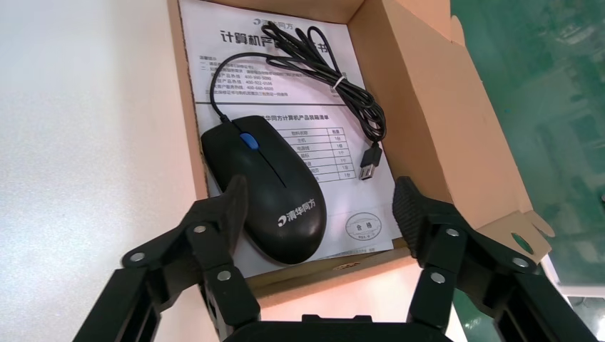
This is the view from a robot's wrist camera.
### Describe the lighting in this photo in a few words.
Bright, with glare on the left.

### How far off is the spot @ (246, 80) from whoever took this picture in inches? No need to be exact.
10 inches

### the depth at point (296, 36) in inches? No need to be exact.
11 inches

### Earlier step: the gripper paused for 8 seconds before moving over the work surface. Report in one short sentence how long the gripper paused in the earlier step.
The gripper paused for 8 seconds.

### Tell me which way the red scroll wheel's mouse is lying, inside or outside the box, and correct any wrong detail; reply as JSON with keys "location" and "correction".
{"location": "inside the box", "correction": "the scroll wheel is blue, not red"}

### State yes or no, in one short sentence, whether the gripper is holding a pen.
No, the gripper isn't holding a pen.

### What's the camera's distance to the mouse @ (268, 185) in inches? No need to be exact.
8 inches

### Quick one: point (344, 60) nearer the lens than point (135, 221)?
No

